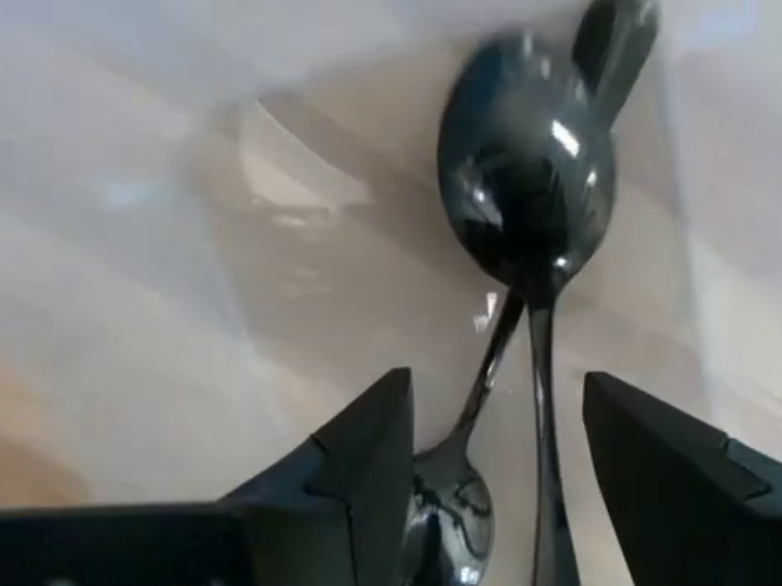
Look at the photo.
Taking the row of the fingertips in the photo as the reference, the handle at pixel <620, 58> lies above it.
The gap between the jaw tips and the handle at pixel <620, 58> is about 81 millimetres.
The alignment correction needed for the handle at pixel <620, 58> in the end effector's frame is 26 millimetres to the right and 64 millimetres up.
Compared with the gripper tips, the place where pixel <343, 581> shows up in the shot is lower.
